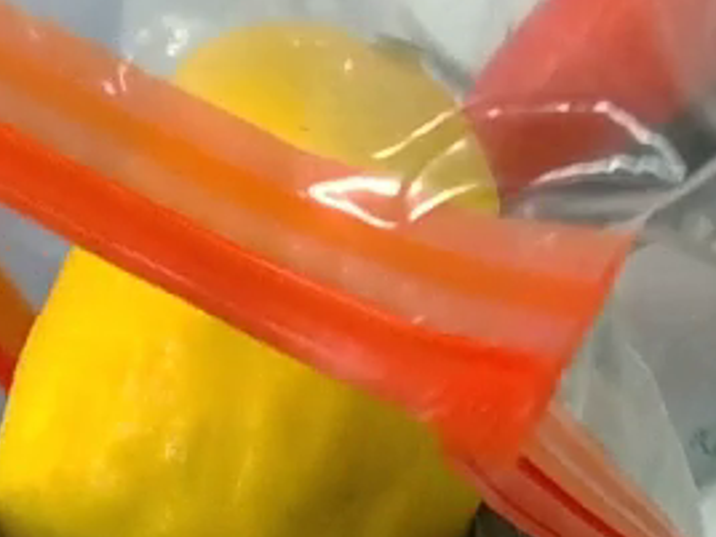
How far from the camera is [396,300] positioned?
0.112m

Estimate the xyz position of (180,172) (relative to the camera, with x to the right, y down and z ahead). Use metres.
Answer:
(-0.017, -0.009, 0.108)

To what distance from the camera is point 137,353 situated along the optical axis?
128mm

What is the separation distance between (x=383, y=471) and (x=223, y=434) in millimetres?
19

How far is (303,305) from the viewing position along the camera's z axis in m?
0.110

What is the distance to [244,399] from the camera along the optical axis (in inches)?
4.91

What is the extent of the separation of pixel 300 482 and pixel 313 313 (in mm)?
24

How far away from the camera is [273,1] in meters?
0.517

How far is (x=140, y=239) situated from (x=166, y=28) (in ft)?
1.679

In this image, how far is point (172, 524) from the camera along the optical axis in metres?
0.126

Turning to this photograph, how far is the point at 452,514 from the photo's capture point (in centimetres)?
13.7

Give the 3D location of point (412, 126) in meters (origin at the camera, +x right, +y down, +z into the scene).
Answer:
(0.006, -0.016, 0.138)

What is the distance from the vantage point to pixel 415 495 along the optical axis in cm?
13.2

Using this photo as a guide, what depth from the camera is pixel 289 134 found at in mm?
131

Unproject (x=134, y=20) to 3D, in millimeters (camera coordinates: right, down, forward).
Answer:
(-120, -131, 626)
